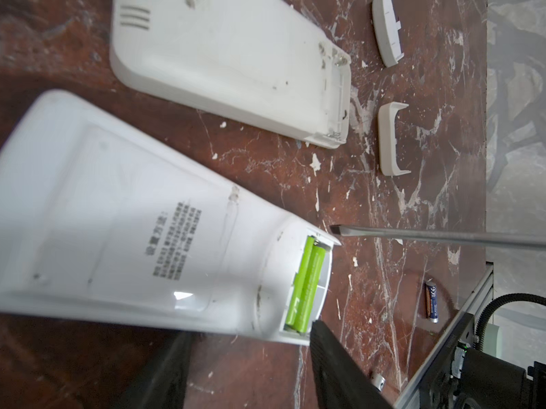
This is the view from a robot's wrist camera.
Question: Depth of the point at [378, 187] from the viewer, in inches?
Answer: ~8.1 in.

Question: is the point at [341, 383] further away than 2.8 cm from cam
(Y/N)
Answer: Y.

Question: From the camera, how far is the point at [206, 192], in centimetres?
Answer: ~8.3 cm.

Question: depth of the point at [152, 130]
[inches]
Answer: ~3.3 in.

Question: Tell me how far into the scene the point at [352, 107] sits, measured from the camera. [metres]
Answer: ~0.176 m.

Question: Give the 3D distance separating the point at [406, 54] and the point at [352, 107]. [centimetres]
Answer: ~11.6 cm.

